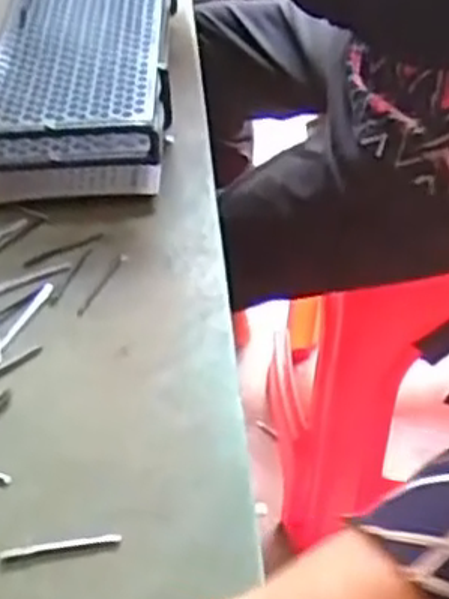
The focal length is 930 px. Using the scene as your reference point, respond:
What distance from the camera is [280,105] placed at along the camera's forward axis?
119.1 cm

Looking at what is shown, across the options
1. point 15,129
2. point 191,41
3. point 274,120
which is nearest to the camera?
point 15,129

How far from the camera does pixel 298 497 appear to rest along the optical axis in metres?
1.202

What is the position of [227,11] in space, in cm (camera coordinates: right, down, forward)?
(0.3, -35.9, 117.8)

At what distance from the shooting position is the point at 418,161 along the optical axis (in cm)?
80.6

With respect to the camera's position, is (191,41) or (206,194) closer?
(206,194)

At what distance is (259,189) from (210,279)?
23.2 centimetres

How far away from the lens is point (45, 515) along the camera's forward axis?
53.1 cm

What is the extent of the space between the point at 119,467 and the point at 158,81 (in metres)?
0.370

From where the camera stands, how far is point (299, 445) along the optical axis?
1.172 meters

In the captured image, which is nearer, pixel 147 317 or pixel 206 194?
pixel 147 317

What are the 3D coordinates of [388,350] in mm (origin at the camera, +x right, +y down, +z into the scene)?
(170, 54, 988)

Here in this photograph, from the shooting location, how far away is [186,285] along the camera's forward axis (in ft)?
2.229

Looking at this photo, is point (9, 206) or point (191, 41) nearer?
point (9, 206)

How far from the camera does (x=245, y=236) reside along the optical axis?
87.5 cm

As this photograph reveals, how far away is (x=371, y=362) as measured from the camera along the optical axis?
3.318 feet

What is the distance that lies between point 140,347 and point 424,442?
2.727ft

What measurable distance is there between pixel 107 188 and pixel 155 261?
0.089 meters

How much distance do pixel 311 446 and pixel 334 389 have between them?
0.359ft

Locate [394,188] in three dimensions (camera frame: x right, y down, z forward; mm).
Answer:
(147, -96, 830)

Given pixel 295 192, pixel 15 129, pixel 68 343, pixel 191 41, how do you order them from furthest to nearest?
pixel 191 41 → pixel 295 192 → pixel 15 129 → pixel 68 343

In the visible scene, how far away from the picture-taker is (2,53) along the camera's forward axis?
2.657ft

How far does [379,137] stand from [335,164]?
46 mm
